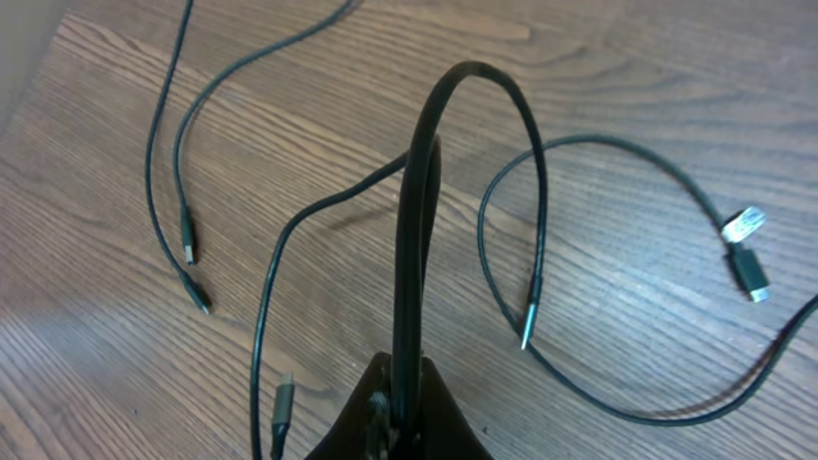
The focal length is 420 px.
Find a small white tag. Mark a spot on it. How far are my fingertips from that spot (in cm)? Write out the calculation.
Where the fingertips would meet: at (406, 377), depth ≈ 9.5 cm
Small white tag: at (748, 221), depth ≈ 22.1 cm
Ahead = object depth - fingertip depth = 22.1 - 9.5 = 12.6 cm
Right of the fingertips ≈ 18.3 cm
Down from the fingertips ≈ -3.9 cm
Distance = sqrt(ahead^2 + right^2 + down^2) = sqrt(12.6^2 + 18.3^2 + (-3.9)^2) = 22.6 cm
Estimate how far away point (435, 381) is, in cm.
7.9
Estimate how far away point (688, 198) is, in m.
0.240
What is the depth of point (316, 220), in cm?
31.0
